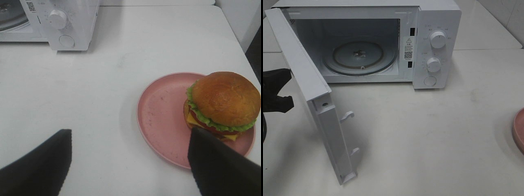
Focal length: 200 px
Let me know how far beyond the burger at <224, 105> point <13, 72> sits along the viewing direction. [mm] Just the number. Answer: 201
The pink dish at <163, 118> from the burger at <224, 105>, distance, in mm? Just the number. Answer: 128
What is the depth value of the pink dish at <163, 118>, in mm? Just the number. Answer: 399
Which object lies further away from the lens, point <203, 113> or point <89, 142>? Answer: point <89, 142>
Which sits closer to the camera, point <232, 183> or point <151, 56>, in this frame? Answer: point <232, 183>
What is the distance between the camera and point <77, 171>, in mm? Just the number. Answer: 346
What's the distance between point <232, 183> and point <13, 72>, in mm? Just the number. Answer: 537
